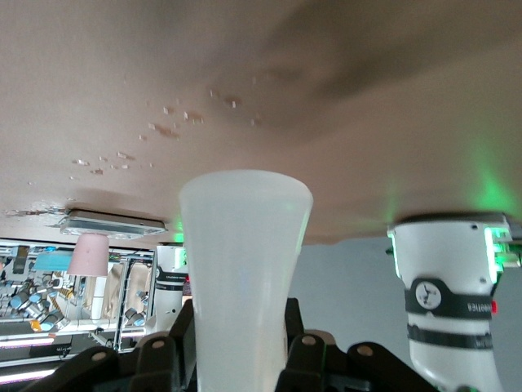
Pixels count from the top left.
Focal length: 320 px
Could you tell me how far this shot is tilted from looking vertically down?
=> about 76 degrees
